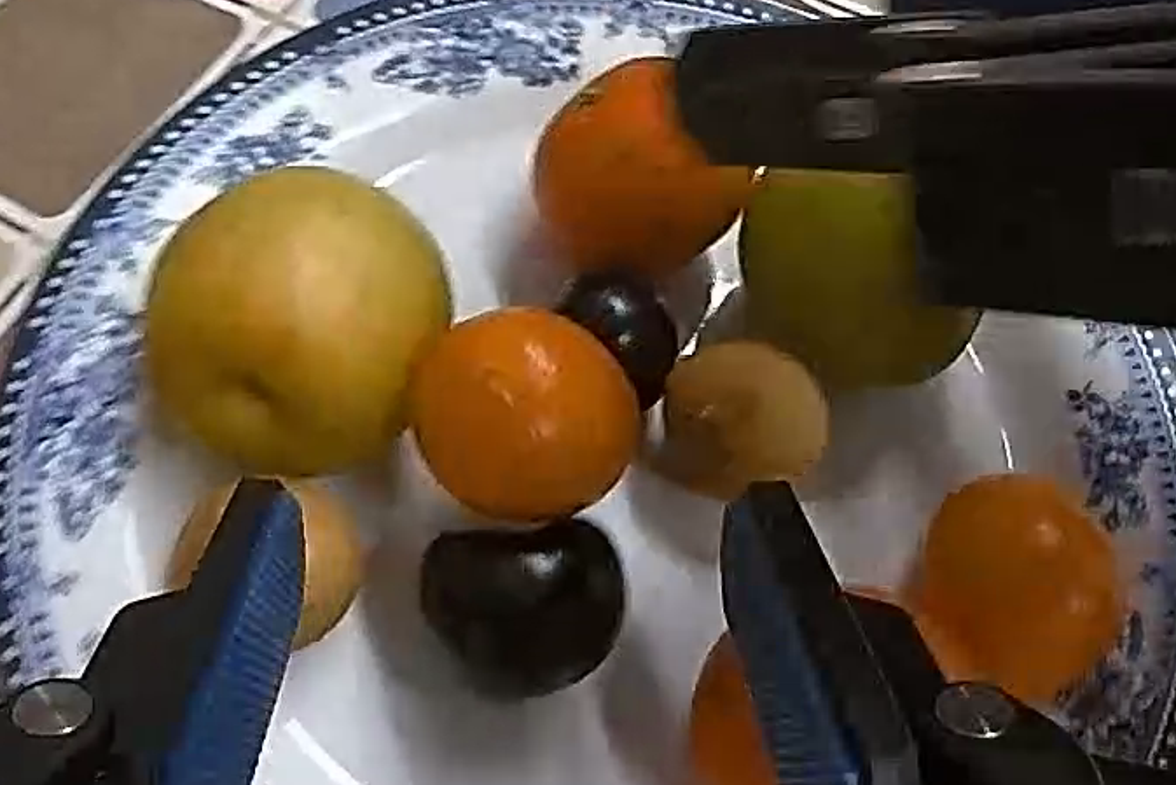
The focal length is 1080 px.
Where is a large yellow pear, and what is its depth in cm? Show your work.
Pixel: (294, 317)
Opposite edges: (225, 463), (352, 175)
Apparent size = √((352 - 225)² + (463 - 175)²) = 315 px
Real size ≈ 4.7 cm
Depth = focal length · real size / apparent size = 1080 · 4.7 / 315 = 16.1 cm
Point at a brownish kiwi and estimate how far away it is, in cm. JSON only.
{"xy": [745, 416], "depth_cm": 16.2}
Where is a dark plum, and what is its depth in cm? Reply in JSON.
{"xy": [521, 605], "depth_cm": 14.2}
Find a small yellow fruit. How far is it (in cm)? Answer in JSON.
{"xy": [334, 562], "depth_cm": 14.9}
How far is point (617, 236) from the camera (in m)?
0.185
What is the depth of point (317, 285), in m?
0.149
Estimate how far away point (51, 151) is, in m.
0.219
